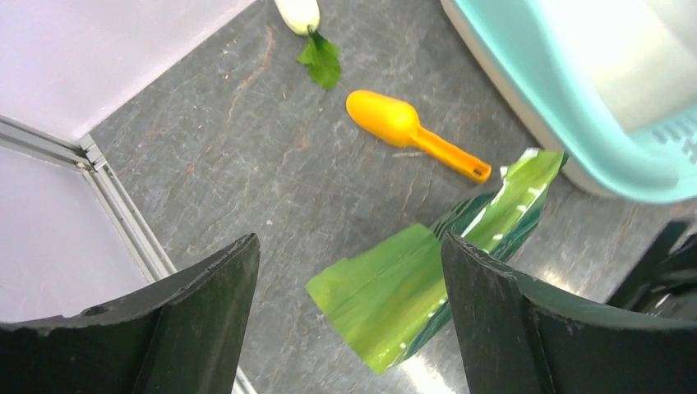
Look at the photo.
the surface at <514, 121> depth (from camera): 49.9 cm
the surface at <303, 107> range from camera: 54.6 cm
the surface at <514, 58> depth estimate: 41.1 cm
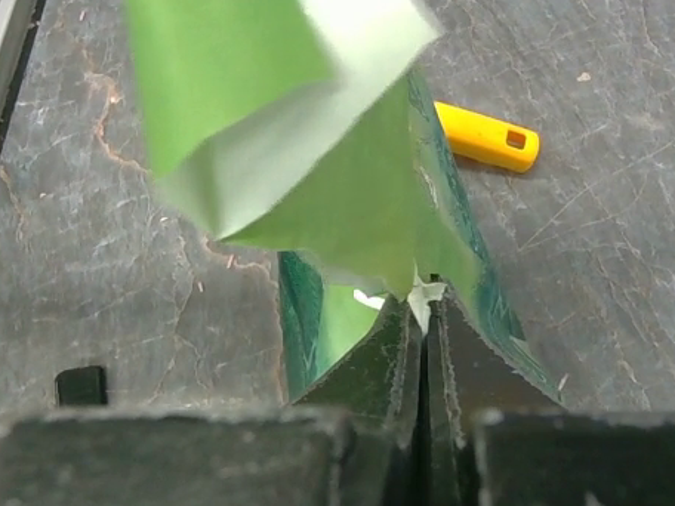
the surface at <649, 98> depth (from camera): 39.0 cm
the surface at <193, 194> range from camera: 7.2 cm
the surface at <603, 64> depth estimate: 40.4 cm
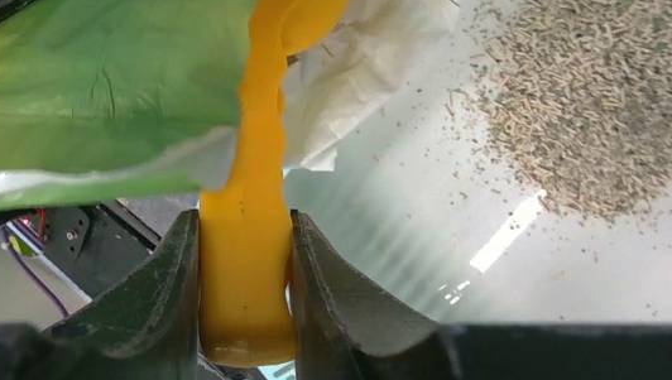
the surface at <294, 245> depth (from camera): 12.0 cm
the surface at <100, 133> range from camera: 14.3 cm
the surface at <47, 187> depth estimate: 14.3 cm
